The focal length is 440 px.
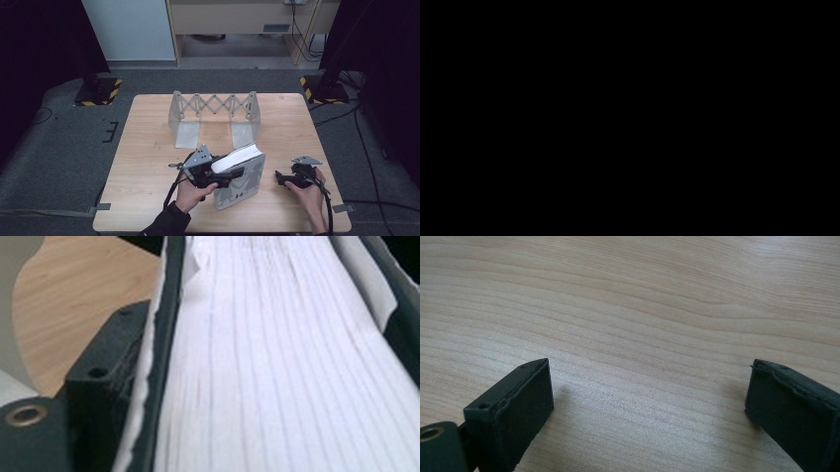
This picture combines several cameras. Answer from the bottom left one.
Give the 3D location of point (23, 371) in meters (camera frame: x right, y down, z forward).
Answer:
(-0.130, 0.011, 0.319)

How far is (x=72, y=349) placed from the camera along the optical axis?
1.221ft

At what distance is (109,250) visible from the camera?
52.5 cm

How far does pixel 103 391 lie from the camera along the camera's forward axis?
0.072 metres

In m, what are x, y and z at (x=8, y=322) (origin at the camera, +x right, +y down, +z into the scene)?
(-0.134, -0.022, 0.302)

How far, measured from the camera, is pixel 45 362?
0.352 m

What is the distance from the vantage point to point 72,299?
42.5 cm

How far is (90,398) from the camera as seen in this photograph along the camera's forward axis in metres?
0.073

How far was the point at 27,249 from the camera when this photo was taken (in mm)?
262

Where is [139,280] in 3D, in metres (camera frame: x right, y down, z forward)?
(-0.078, -0.083, 0.492)

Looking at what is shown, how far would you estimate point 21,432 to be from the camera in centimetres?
6.5

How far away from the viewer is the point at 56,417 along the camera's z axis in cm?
6.8
